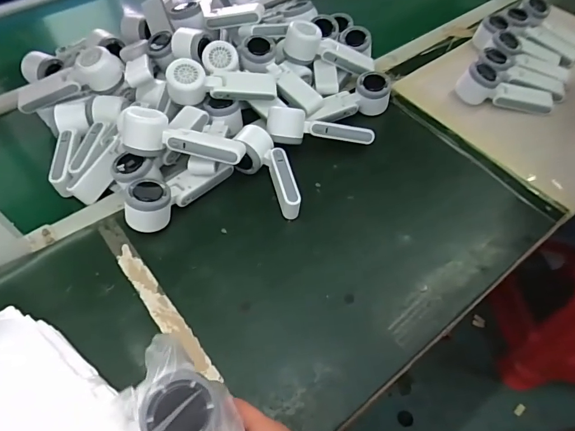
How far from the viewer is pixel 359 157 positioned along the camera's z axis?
0.65 meters

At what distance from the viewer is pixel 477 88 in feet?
2.26

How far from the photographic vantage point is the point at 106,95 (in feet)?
2.28

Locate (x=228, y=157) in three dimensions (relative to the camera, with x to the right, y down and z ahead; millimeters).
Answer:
(-79, -79, 562)

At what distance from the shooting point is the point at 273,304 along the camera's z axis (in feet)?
1.69

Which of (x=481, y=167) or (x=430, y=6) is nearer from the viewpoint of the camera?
(x=481, y=167)

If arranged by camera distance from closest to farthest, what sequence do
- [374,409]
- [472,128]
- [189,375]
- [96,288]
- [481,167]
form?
[189,375]
[96,288]
[481,167]
[472,128]
[374,409]

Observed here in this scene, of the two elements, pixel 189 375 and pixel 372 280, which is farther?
pixel 372 280

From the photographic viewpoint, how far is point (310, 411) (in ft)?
1.47

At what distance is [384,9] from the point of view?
123.4cm

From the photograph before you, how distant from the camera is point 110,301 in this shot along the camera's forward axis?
1.718 feet

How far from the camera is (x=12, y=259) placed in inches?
21.28

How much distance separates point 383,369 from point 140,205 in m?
0.36

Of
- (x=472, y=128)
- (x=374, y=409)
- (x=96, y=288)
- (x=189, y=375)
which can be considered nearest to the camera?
(x=189, y=375)

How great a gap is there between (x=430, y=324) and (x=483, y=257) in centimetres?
12.7

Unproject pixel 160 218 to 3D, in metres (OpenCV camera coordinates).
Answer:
(-0.170, 0.004, 0.558)

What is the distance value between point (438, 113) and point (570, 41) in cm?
29.7

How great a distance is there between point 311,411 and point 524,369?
91.0 centimetres

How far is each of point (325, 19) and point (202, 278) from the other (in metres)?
0.51

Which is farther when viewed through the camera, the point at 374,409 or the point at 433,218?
the point at 374,409

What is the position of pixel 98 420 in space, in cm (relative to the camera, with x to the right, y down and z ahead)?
(-18.1, 19.6, 40.2)

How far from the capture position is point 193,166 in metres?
0.59

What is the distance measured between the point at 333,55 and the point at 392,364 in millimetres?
506
